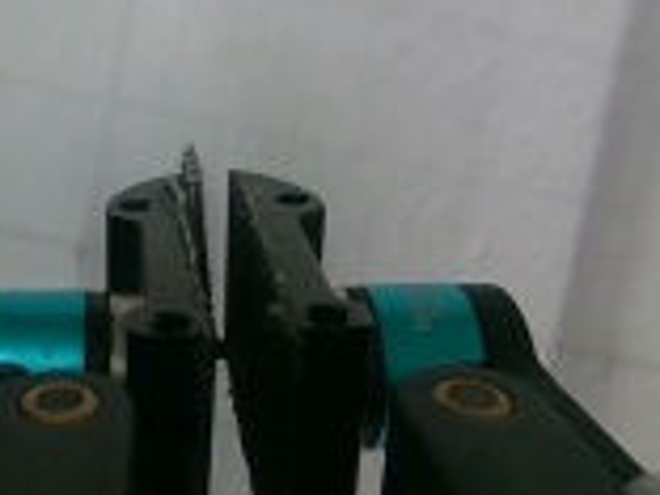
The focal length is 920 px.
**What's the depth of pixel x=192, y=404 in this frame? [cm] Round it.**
6cm.

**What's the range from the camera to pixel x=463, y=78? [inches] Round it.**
5in.

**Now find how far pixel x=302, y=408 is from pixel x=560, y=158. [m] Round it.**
0.08m.

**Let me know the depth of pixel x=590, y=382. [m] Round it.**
0.13m.

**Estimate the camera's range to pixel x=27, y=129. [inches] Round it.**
5in.

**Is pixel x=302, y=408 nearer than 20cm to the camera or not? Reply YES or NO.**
YES.

